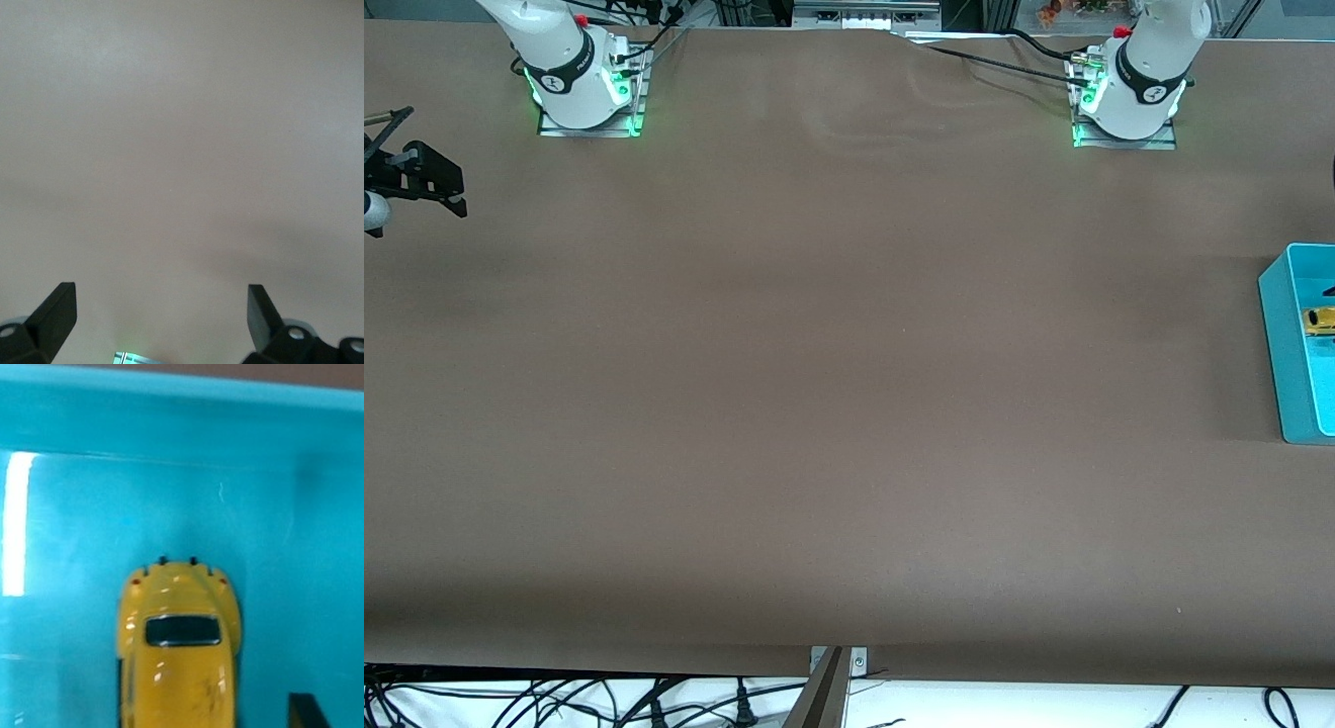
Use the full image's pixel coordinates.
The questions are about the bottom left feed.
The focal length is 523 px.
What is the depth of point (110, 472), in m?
0.204
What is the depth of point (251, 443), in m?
0.161
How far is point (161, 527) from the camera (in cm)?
20.5
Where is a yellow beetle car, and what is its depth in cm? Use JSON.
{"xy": [178, 697], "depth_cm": 17.2}
